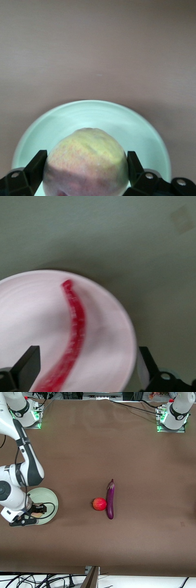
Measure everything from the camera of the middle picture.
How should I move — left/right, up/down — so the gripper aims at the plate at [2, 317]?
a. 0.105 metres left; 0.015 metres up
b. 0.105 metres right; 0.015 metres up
a
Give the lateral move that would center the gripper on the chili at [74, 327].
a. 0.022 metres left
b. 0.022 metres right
a
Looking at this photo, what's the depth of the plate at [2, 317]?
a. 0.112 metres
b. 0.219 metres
b
